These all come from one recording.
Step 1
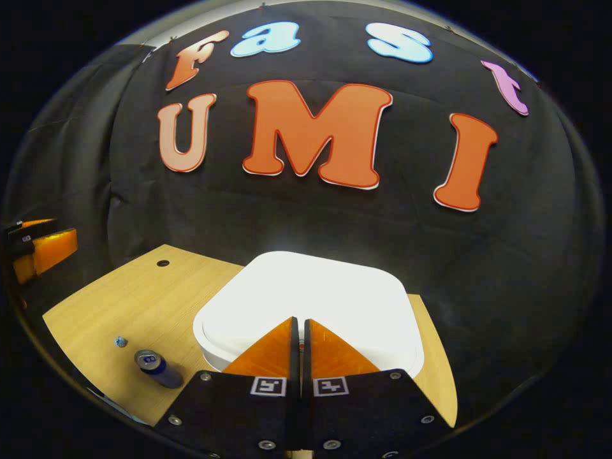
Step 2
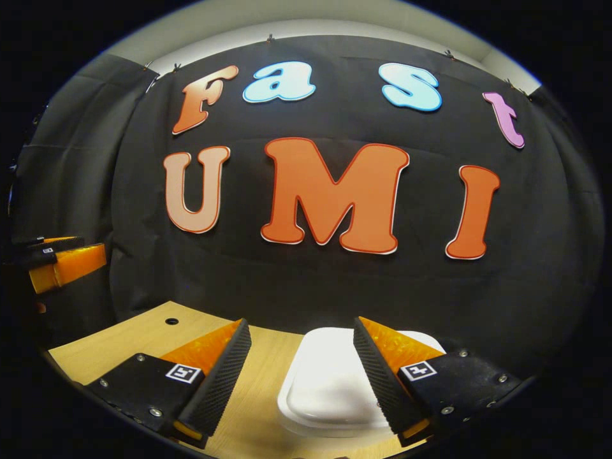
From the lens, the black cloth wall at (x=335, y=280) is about 519mm away.
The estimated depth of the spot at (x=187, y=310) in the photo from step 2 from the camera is 662mm.
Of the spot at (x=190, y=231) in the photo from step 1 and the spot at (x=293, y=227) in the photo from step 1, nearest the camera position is the spot at (x=293, y=227) in the photo from step 1.
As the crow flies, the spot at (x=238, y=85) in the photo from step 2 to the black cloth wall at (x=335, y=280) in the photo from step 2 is 726mm.
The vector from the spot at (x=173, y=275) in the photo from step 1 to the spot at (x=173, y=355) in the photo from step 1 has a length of 369mm.
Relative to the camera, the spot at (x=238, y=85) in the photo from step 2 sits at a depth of 453mm.
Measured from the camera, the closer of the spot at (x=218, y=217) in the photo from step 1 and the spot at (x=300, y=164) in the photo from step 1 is the spot at (x=300, y=164) in the photo from step 1.
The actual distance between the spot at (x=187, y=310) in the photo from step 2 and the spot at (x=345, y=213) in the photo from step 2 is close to 732mm.
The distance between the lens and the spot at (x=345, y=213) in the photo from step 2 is 468mm.
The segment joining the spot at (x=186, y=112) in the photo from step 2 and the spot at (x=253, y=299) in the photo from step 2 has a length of 768mm.
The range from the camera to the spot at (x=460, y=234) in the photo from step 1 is 451mm.
